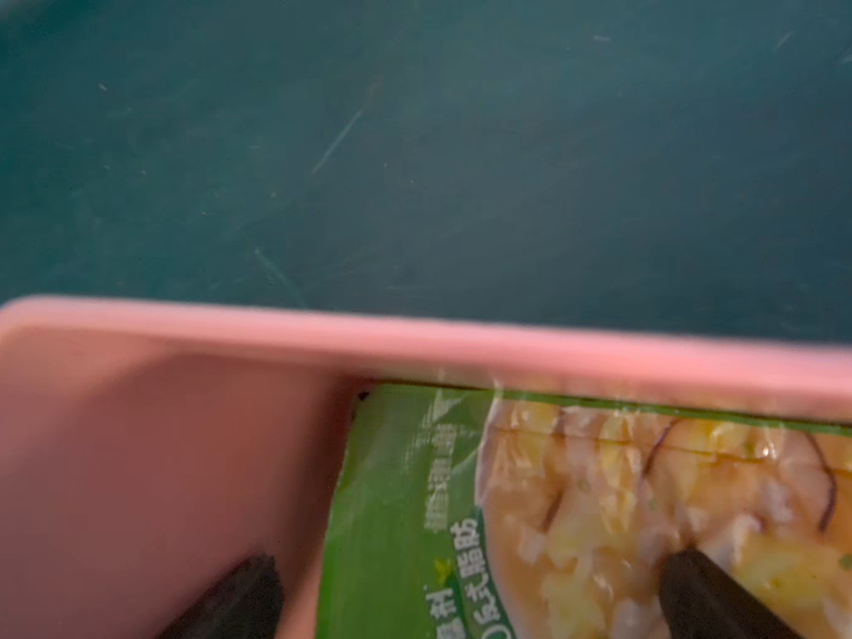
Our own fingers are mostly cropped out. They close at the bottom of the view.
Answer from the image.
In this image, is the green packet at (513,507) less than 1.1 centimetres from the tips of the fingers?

No

